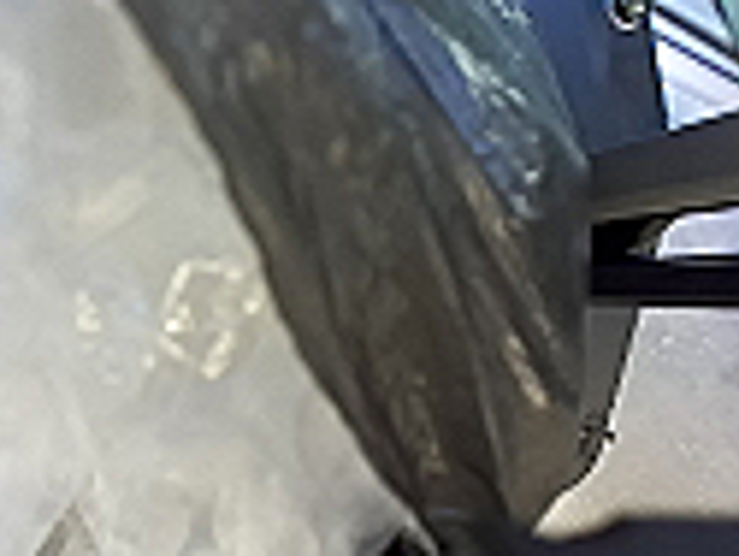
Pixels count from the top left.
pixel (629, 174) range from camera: 0.235 meters
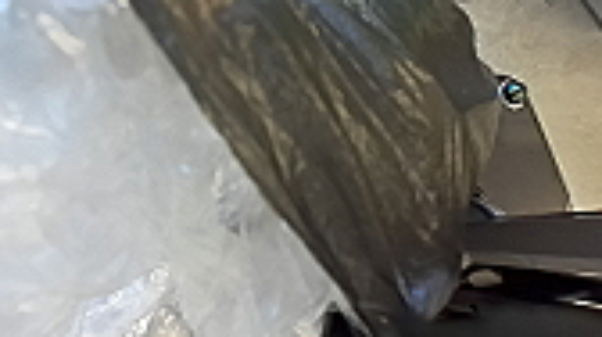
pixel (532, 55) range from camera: 1.115 meters
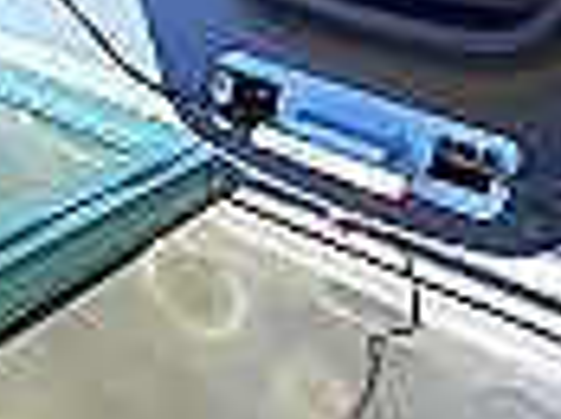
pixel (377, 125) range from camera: 0.384 meters
